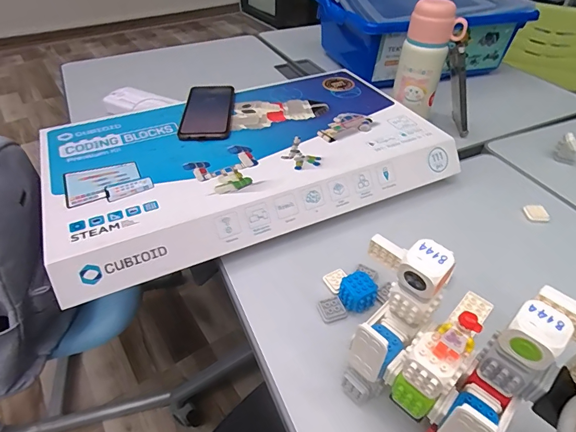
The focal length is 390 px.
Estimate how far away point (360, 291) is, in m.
0.400
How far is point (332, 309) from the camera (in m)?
0.416
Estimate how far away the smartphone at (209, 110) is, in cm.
61.1
